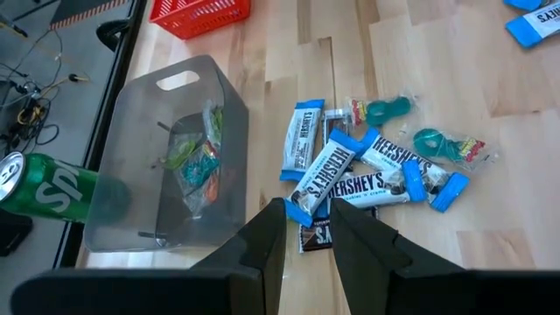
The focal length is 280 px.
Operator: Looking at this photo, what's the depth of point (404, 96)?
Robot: 27.1 cm
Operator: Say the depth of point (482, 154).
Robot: 22.7 cm
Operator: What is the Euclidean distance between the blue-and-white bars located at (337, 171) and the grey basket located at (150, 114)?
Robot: 25.2 cm
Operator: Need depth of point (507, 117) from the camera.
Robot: 23.4 cm
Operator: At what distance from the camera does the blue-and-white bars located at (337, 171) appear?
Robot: 25.8 cm
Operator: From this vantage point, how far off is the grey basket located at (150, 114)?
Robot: 36.2 cm
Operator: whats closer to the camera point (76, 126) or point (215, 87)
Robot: Point (215, 87)
